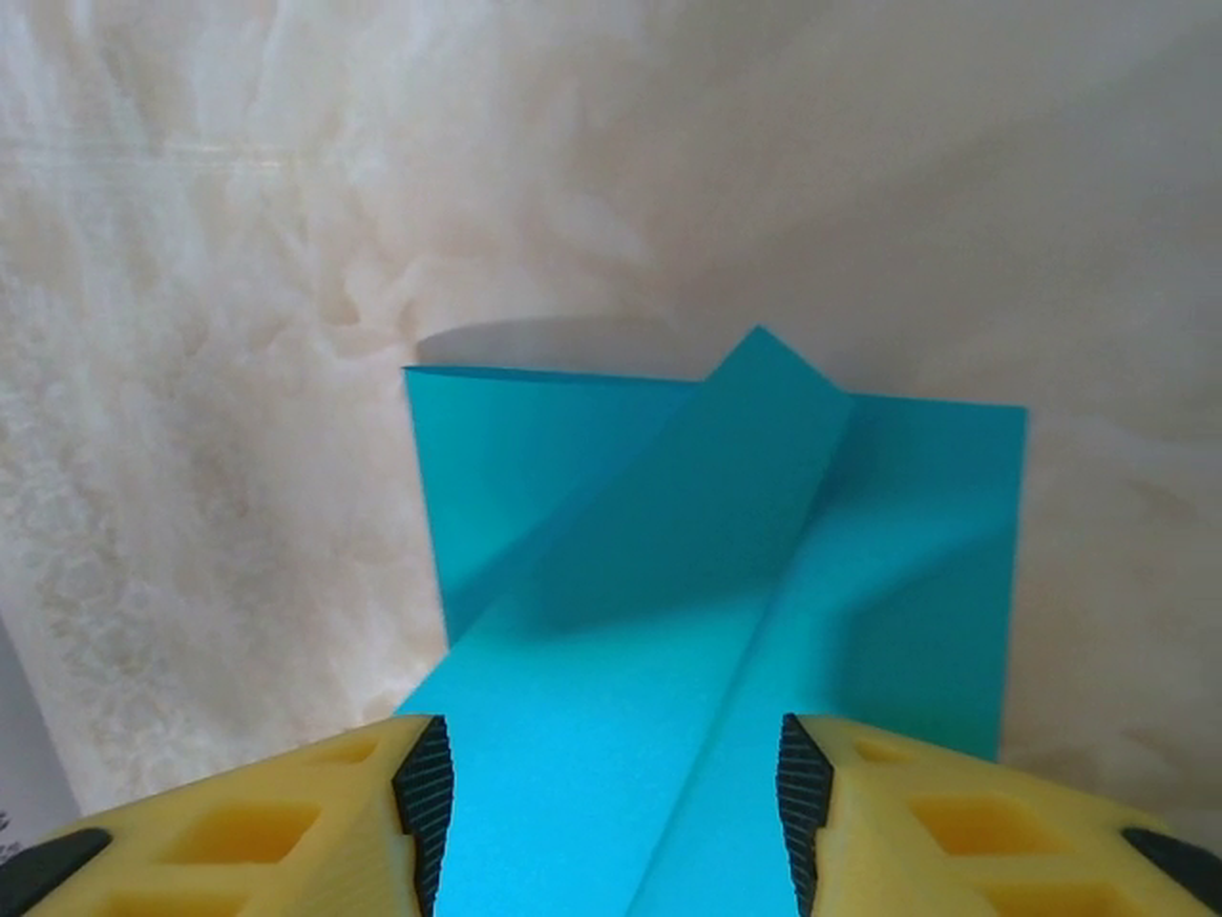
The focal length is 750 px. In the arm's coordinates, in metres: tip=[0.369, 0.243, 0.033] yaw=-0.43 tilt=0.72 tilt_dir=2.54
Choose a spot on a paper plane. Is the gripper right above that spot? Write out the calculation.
Paper plane: pixel (726, 554)
Spot straight below the gripper: (696, 686)
Gap right in the image ≈ 0.003 m
Gap up in the image ≈ 0.020 m
Image right, in the arm's axes = (cos(yaw), sin(yaw)) = (cos(-0.43), sin(-0.43)) = (0.909, -0.417)
Image up, in the arm's axes = (-sin(yaw), cos(yaw)) = (0.417, 0.909)
Move = gap right * image right + gap up * image up = 0.003 * (0.909, -0.417) + 0.020 * (0.417, 0.909) = (0.011, 0.017) m
Target = tip + move = (0.369, 0.243) + (0.011, 0.017) = (0.380, 0.260) m
Length of the move = sqrt(0.011^2 + 0.017^2) = 0.02025 m
Lined up (within 0.02 m)? 0.02025 >= 0.02, so no
